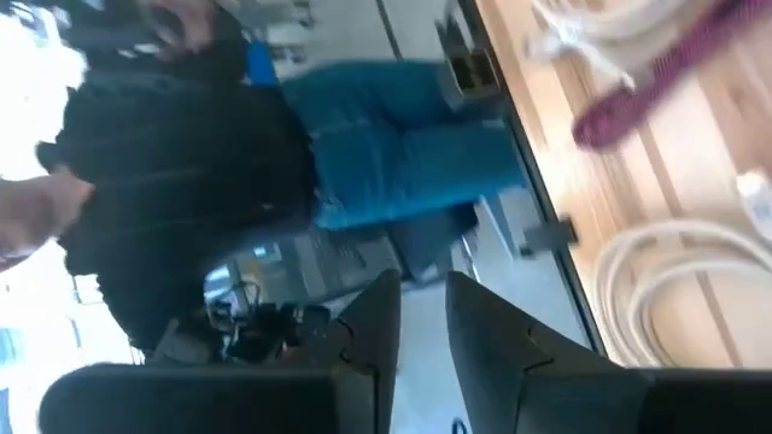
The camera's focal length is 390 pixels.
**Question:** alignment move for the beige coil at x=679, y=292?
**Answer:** right 19.3 cm, down 8.8 cm

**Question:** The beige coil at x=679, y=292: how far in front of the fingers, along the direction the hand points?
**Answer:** approx. 14.0 cm

